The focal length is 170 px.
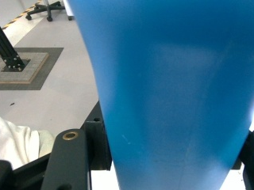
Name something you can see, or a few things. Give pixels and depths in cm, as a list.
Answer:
- blue bottle (182, 86): 4.5 cm

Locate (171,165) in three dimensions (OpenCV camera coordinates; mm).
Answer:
(18, 28, 66)

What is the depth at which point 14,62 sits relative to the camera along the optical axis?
138.8 centimetres

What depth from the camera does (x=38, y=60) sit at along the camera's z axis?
153.0 cm

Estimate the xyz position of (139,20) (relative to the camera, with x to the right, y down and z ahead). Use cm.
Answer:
(0.3, -1.7, 3.8)

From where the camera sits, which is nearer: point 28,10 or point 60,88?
point 60,88

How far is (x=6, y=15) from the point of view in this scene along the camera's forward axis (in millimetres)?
2199

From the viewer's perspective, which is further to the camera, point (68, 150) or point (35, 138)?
point (35, 138)

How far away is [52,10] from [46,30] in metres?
0.49

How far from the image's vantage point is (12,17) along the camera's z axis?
222.2cm

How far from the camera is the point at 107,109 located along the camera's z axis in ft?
0.20

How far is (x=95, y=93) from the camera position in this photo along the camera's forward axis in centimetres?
123.8

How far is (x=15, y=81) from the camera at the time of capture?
1.34 m

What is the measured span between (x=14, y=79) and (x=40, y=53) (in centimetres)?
37.1

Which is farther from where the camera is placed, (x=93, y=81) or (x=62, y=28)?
(x=62, y=28)

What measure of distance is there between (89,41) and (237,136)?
5.9 cm

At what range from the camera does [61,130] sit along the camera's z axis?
1.03 m

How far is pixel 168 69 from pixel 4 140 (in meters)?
0.40
